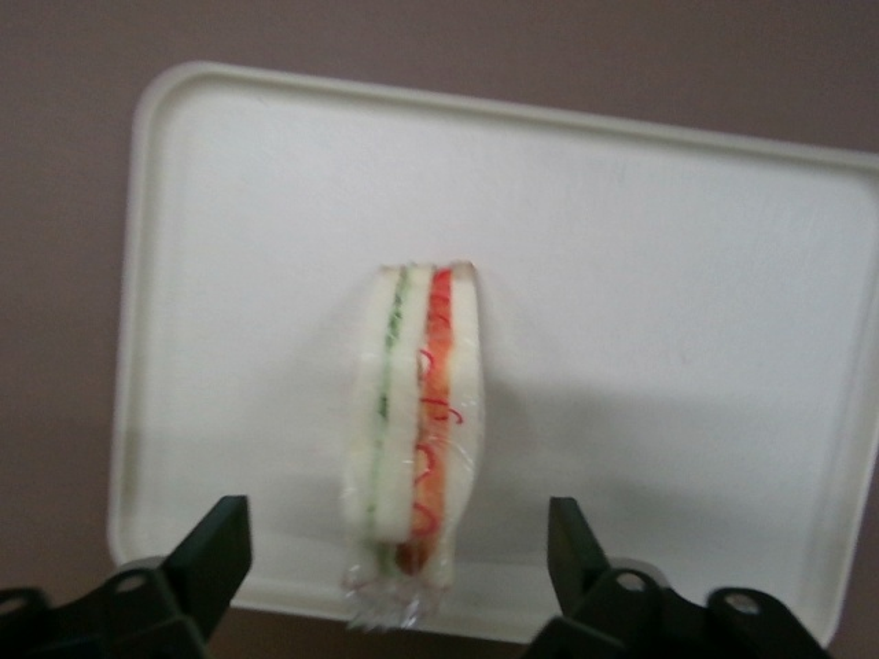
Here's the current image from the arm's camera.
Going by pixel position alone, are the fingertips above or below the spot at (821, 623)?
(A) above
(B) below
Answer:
(A)
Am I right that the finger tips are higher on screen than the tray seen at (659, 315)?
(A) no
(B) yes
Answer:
(A)
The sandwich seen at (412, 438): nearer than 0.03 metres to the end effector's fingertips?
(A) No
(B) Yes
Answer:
(A)
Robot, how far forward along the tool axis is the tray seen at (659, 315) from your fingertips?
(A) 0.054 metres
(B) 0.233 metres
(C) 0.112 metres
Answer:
(C)
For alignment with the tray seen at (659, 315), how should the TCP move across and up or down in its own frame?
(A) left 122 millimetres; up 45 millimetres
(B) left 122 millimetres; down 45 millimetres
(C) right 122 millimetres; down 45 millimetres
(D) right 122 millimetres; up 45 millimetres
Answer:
(D)
